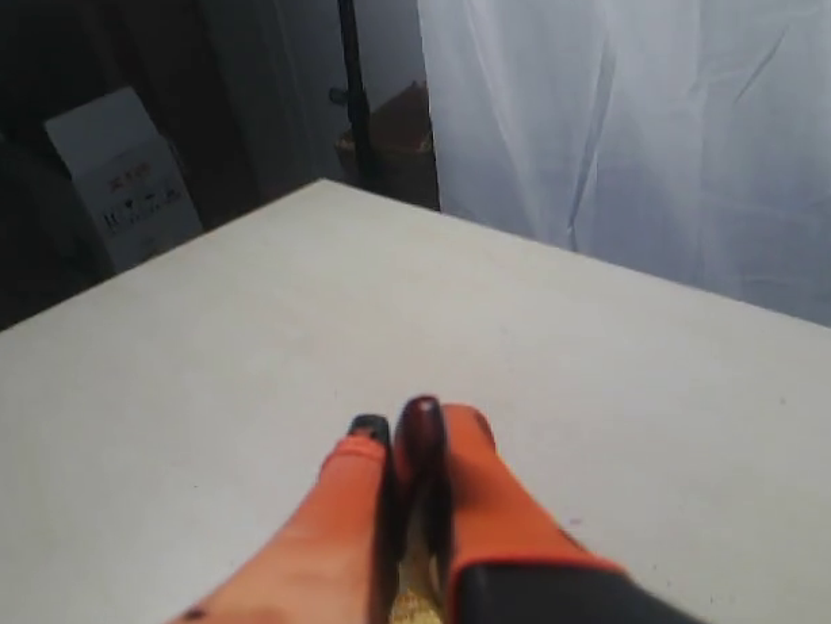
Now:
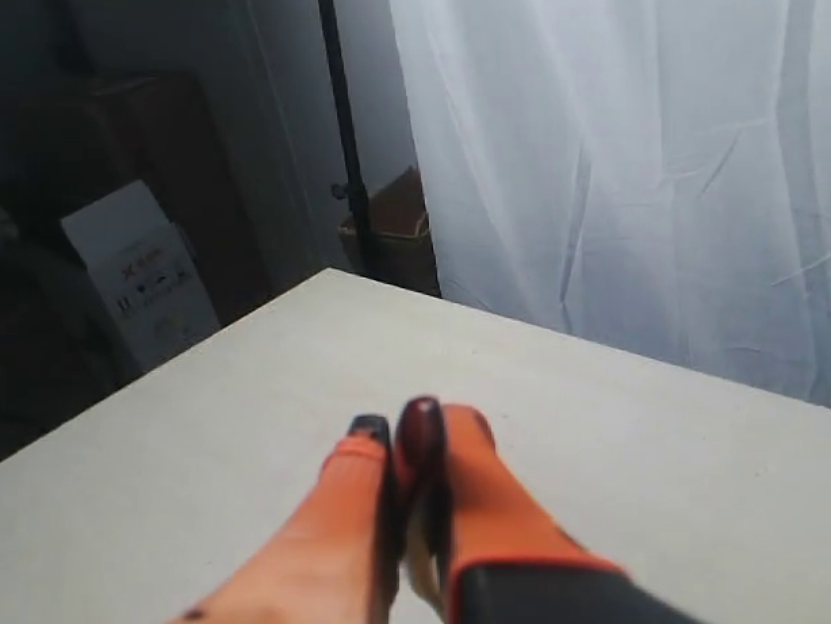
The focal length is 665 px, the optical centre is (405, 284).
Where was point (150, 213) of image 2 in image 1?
[140, 123]
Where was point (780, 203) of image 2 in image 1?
[826, 110]
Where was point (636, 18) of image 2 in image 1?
out of view
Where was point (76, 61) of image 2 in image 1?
out of view
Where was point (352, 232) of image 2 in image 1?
[350, 145]
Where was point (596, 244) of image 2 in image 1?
[614, 158]
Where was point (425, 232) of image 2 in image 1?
[428, 147]
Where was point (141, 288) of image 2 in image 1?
[128, 204]
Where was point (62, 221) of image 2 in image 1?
[46, 124]
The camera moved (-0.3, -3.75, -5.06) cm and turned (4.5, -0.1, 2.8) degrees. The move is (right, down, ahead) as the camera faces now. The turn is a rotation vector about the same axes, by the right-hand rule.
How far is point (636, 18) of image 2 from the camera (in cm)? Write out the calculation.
Same point in image 1: out of view, so can't triangulate
Estimated depth ≈ 57.3 cm
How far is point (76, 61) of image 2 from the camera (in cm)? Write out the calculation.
Same point in image 1: out of view, so can't triangulate
Estimated depth ≈ 196.6 cm
